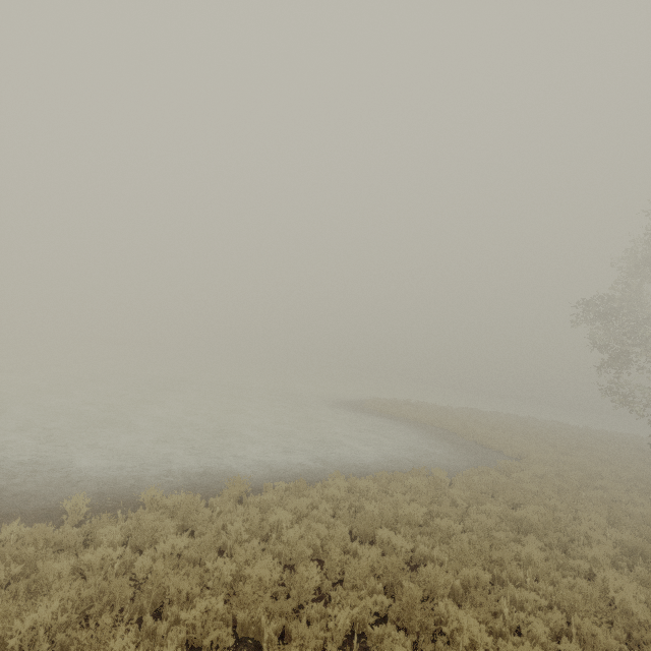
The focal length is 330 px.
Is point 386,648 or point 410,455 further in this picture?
point 410,455

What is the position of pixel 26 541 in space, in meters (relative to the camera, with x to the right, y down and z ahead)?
(-5.08, 3.68, 5.54)

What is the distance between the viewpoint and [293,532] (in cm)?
709

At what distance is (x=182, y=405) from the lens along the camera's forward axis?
67.6ft

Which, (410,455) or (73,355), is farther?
(73,355)

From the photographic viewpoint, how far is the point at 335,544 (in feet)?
23.8

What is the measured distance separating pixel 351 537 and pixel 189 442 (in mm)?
8510

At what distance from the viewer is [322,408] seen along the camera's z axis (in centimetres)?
2627

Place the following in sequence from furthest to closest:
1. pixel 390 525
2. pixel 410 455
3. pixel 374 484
1. pixel 410 455
2. pixel 374 484
3. pixel 390 525

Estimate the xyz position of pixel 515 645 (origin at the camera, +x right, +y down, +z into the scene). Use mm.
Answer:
(3185, 5371, 5465)

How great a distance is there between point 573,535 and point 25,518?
13.8m

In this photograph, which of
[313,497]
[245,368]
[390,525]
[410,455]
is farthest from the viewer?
[245,368]

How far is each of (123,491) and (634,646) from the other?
1127cm

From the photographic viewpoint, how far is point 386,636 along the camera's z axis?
500cm

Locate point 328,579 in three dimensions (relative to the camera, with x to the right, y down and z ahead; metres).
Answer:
(0.05, 5.11, 6.55)

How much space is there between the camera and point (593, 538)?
9.24 m

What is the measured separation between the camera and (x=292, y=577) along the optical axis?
254 inches

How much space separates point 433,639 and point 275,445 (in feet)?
34.5

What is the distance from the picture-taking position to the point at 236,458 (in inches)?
499

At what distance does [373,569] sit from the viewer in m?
6.95

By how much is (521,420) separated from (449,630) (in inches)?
1283

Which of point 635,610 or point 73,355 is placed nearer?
point 635,610
